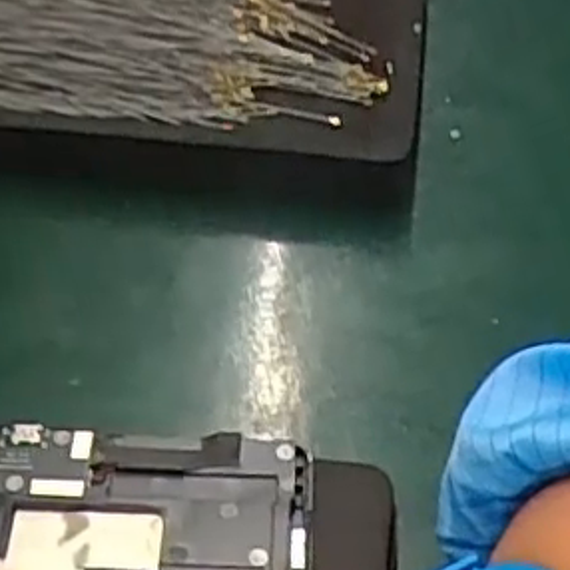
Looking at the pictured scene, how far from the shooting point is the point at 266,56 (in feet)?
1.457

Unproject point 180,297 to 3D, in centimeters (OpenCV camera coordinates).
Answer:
(-3.5, 0.4, 36.8)

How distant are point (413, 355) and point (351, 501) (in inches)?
2.99

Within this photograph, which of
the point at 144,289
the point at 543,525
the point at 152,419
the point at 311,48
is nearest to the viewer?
the point at 543,525

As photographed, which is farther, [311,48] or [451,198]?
[311,48]

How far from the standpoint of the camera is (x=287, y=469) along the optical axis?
28.6 centimetres

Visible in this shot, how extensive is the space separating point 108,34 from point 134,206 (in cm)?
9.0

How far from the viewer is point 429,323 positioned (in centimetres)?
35.8

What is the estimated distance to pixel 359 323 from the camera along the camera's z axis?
0.362m

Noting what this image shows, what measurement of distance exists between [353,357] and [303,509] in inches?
3.10

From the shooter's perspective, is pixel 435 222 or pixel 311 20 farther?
pixel 311 20

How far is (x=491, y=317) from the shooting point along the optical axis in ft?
1.190

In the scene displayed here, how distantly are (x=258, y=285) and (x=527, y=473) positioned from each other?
152 millimetres

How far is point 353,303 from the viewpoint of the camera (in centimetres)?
36.8

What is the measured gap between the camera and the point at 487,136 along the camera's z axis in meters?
0.434

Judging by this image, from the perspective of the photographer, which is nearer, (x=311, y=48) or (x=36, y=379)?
(x=36, y=379)

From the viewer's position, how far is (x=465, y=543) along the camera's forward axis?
10.55 inches

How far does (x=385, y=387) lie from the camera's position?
1.123ft

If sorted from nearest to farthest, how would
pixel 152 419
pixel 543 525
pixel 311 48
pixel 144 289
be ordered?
pixel 543 525 < pixel 152 419 < pixel 144 289 < pixel 311 48

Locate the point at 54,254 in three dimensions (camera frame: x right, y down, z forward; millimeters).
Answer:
(-80, -11, 388)

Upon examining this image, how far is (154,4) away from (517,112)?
15.4 cm

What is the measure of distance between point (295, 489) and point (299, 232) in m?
0.143

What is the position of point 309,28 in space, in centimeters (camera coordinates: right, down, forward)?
(1.0, -10.3, 46.6)
